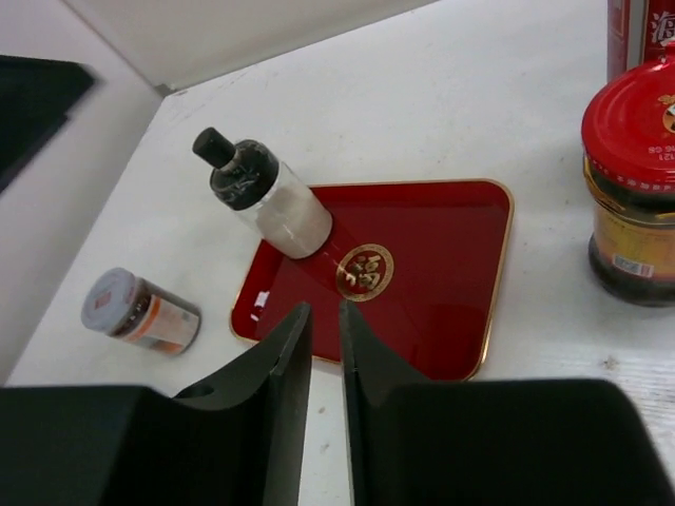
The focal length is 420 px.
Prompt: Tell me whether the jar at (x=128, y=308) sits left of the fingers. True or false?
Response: True.

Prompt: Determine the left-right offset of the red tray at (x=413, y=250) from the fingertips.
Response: Right: 6.9 centimetres.

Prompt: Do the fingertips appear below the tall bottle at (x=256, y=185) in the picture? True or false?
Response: True.

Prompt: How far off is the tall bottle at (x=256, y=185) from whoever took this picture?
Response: Roughly 32.7 centimetres.

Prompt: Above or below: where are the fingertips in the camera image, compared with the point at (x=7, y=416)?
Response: Above.

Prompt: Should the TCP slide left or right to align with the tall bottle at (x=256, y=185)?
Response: Left.

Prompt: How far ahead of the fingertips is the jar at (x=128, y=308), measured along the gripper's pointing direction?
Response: Roughly 12.3 centimetres.

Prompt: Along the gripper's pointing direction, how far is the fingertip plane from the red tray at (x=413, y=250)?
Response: Roughly 14.7 centimetres.

